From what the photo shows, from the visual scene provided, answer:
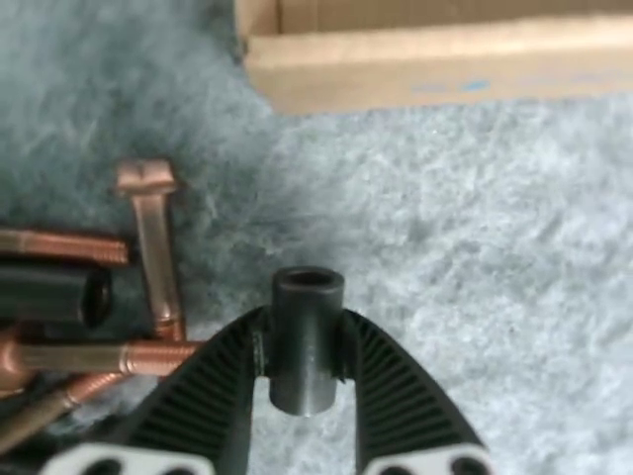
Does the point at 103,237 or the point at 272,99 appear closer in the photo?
the point at 272,99

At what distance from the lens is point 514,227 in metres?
0.129

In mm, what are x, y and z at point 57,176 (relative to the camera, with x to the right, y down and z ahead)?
(-79, -18, 132)

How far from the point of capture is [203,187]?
5.14 inches

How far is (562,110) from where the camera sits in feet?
0.409

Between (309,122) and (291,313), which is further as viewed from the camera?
(309,122)

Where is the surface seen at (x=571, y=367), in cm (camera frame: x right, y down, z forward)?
(7.2, 3.8, 13.2)

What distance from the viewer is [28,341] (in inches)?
5.06

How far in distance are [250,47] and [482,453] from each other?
78mm

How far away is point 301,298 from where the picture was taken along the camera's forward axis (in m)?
0.105

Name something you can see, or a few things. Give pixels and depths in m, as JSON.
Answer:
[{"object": "copper bolt", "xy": [154, 247], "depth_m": 0.124}, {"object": "black sleeve", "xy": [308, 288], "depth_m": 0.105}]

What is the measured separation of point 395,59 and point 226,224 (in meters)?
0.074

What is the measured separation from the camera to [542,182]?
0.127m

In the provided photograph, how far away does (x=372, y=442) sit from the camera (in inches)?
3.23

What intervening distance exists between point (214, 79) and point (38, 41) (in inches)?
2.04

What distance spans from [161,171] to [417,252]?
0.075m

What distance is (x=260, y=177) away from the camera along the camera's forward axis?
0.130 m

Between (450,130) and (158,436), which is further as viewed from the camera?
(450,130)
